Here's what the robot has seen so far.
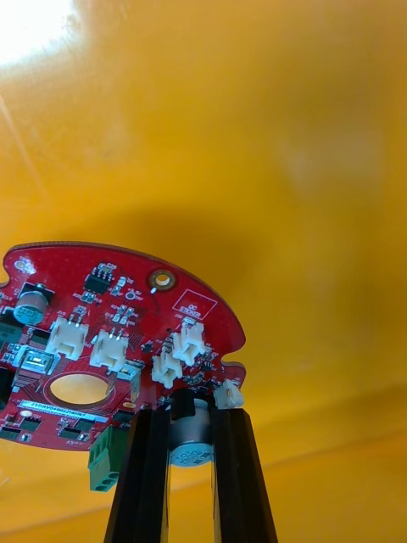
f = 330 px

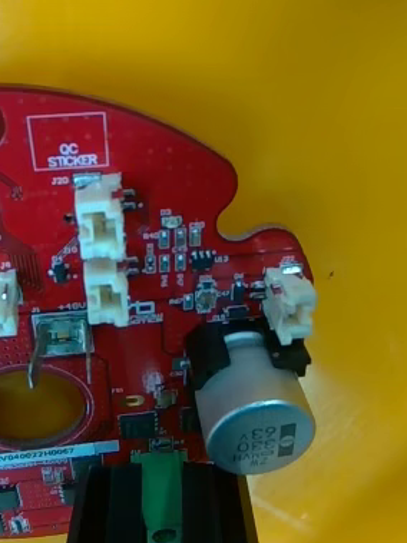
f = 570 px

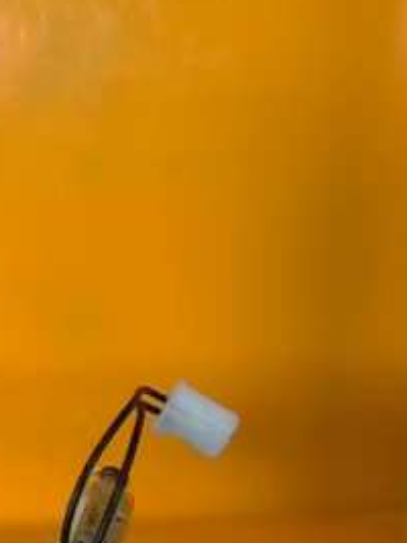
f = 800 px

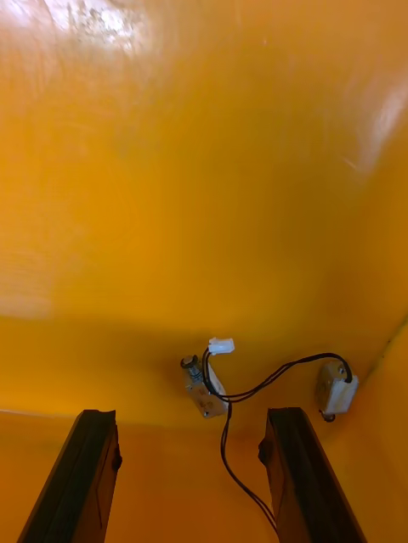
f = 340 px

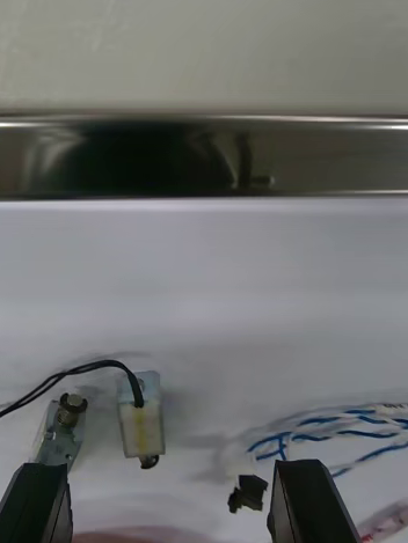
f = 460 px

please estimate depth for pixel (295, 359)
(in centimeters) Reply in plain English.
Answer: Depth: 12.4 centimeters.
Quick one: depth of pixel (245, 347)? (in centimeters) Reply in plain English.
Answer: Approximately 11.9 centimeters.
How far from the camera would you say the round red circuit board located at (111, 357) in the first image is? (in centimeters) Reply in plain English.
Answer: The camera is 8.9 centimeters from the round red circuit board located at (111, 357) in the first image.
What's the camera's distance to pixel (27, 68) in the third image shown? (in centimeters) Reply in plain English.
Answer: 22.4 centimeters or so.
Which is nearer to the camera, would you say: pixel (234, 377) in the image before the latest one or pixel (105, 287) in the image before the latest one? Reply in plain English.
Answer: Pixel (105, 287) in the image before the latest one is nearer the lens.
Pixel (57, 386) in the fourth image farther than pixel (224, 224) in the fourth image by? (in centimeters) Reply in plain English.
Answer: Just about 2.7 centimeters.
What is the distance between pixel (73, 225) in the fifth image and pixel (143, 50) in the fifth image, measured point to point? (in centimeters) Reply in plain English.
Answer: They're about 3.7 centimeters apart.
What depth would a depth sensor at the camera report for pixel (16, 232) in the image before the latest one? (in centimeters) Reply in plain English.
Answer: The camera is 10.2 centimeters from pixel (16, 232) in the image before the latest one.
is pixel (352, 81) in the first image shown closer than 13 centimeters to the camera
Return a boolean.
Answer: true
